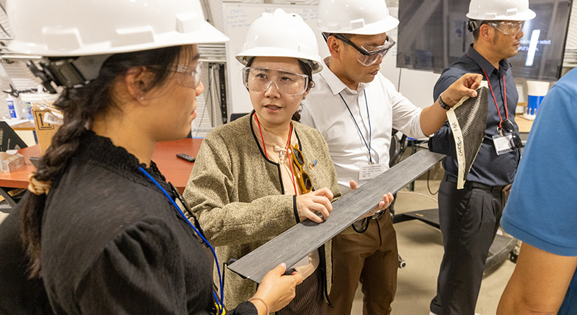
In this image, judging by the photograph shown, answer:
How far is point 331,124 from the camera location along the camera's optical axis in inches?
71.7

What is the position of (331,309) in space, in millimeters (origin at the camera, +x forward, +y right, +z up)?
(1882, 227, -811)

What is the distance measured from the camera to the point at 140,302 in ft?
1.95

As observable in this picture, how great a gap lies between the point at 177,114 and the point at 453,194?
78.6 inches

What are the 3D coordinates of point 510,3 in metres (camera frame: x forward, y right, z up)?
(2.14, 1.34, 0.94)

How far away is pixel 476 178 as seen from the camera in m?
2.13

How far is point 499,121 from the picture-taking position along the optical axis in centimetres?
211

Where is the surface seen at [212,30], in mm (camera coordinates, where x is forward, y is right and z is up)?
(796, -172, 286)

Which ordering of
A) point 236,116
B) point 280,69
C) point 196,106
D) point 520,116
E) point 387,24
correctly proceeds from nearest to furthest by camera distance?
point 196,106 < point 280,69 < point 387,24 < point 236,116 < point 520,116

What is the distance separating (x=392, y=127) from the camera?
2.21 metres

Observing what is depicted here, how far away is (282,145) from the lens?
1.43 metres

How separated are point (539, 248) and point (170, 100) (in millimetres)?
756

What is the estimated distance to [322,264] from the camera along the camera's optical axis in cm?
149

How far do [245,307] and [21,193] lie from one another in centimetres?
274

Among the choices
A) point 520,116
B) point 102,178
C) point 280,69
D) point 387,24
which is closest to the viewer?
point 102,178

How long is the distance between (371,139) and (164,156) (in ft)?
6.17

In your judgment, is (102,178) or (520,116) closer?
(102,178)

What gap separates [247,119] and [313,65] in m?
0.38

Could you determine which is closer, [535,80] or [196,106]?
[196,106]

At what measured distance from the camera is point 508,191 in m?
2.38

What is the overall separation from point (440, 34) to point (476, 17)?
182cm

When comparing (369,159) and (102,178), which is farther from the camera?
(369,159)

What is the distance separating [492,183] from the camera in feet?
7.00
